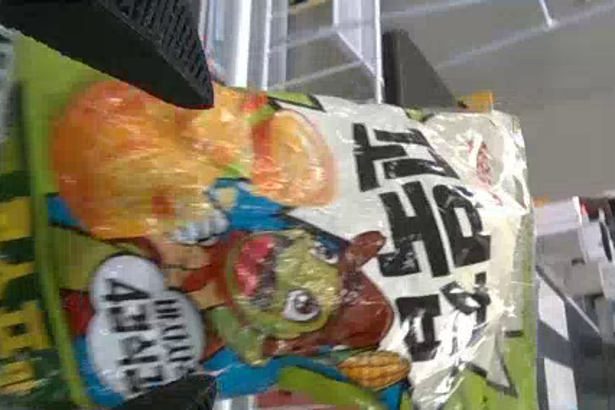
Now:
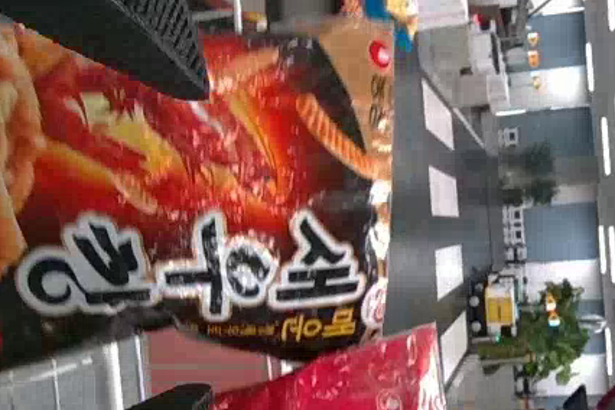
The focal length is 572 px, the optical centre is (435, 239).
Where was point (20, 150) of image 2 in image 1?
out of view
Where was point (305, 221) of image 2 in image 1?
out of view
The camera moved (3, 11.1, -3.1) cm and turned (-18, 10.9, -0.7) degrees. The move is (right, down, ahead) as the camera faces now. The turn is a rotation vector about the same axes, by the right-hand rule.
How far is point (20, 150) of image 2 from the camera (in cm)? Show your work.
In image 1: out of view, so can't triangulate
Depth by eye ≈ 20.6 cm
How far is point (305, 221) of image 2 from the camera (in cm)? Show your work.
In image 1: out of view, so can't triangulate
Depth by eye ≈ 24.5 cm
